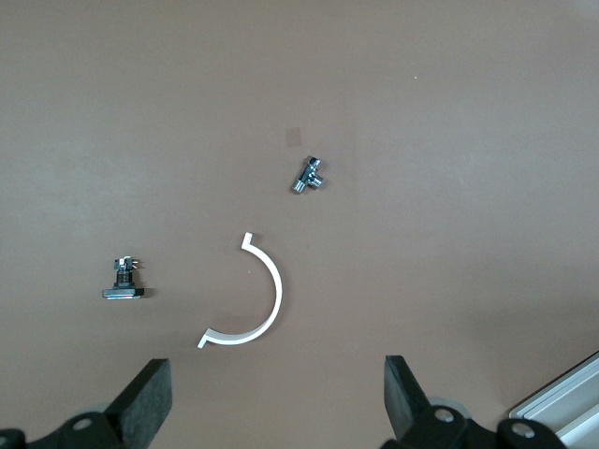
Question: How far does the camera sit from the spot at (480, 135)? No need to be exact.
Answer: Estimated at 57 centimetres.

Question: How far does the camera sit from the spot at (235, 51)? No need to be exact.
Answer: Estimated at 56 centimetres.

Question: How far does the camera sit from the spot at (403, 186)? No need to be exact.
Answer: Estimated at 57 centimetres.

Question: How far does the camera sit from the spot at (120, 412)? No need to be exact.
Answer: Estimated at 11 centimetres.

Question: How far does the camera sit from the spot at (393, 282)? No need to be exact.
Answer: Estimated at 58 centimetres.

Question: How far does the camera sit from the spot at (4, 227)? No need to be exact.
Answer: Estimated at 57 centimetres.

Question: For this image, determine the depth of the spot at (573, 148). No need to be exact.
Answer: Maybe 57 centimetres.

